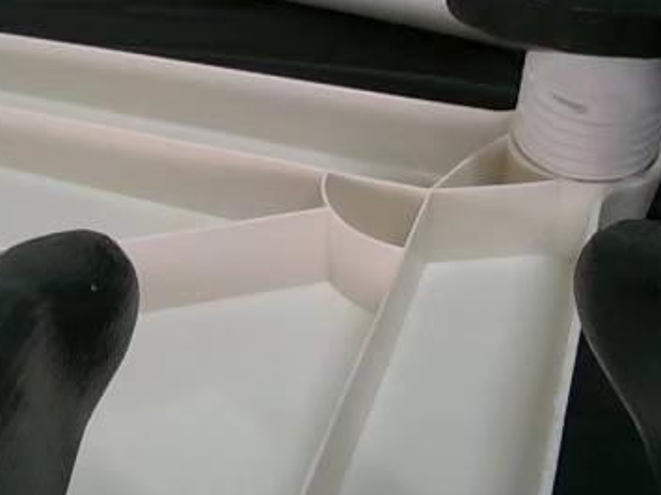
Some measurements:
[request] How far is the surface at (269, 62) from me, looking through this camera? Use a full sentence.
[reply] Relative to the camera, the surface at (269, 62) sits at a depth of 35.2 cm.
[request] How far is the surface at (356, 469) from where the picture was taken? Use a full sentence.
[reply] The estimated depth of the surface at (356, 469) from the camera is 18.2 cm.
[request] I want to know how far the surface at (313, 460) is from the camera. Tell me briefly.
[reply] The surface at (313, 460) is at a depth of 17.3 cm.
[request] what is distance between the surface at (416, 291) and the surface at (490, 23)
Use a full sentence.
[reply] The Euclidean distance from the surface at (416, 291) to the surface at (490, 23) measures 8.2 cm.
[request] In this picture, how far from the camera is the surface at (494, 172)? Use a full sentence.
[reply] The camera's distance to the surface at (494, 172) comes out to 24.6 cm.
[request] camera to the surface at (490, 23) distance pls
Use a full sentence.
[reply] The range from the camera to the surface at (490, 23) is 22.1 cm.
